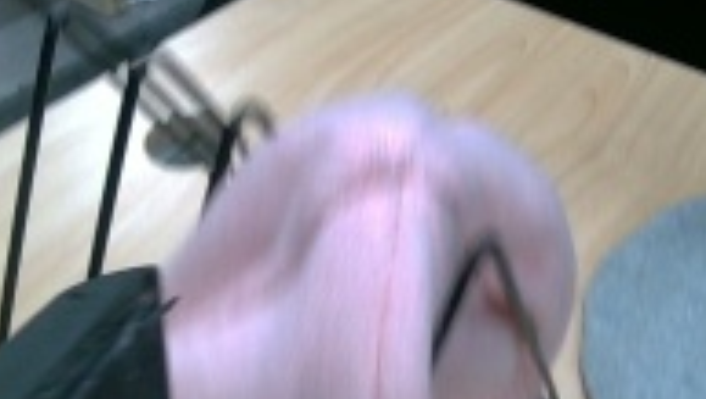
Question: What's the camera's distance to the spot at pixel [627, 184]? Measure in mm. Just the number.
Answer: 426

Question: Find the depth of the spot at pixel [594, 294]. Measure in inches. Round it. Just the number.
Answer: 14

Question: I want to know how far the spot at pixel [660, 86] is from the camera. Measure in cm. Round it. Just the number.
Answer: 49

